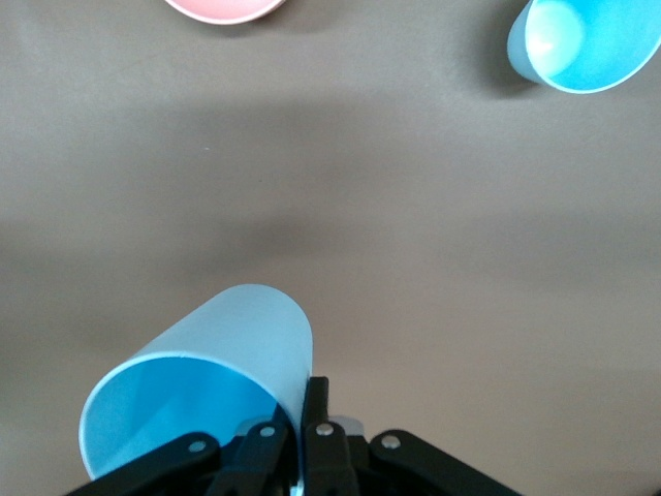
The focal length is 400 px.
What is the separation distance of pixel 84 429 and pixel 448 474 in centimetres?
12.0

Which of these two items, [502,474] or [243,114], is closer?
[243,114]

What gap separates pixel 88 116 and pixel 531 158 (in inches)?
16.03

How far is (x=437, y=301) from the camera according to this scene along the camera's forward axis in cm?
39.6

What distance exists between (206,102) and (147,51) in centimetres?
6.6

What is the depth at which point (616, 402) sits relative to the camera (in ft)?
1.34

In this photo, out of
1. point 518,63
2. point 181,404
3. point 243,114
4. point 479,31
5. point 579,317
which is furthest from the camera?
point 579,317

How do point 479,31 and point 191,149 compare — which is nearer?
point 479,31

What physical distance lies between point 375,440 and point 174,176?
1.137ft

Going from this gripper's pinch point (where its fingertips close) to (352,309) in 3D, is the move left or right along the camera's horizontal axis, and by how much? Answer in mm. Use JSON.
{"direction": "right", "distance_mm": 31}

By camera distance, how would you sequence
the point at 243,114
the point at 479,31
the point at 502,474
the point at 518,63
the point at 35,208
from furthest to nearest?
the point at 502,474, the point at 35,208, the point at 243,114, the point at 479,31, the point at 518,63

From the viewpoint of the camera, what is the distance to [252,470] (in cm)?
9.2

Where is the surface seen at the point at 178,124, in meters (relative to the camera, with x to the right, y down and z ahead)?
(-0.144, -0.116, 0.369)

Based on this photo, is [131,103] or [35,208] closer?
[131,103]

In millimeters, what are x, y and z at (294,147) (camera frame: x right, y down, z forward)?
(-35, -93, 362)

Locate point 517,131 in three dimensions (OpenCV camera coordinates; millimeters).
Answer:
(155, -99, 332)

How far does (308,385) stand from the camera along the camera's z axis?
0.15 m

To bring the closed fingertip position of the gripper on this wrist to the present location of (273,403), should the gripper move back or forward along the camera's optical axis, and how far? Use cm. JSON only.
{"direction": "forward", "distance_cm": 3.1}

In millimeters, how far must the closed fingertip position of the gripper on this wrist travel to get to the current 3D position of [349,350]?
273

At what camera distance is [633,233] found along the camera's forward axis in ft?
1.14

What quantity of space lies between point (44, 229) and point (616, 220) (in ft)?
1.86

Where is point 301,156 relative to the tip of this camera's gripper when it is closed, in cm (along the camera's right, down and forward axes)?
(-1.8, -14.4, 20.0)

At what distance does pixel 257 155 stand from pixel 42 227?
26.0 centimetres

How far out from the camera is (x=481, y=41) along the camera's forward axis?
0.31 m

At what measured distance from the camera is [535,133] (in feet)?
1.09

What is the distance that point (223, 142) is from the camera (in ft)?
1.21

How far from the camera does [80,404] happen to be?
20.38 inches
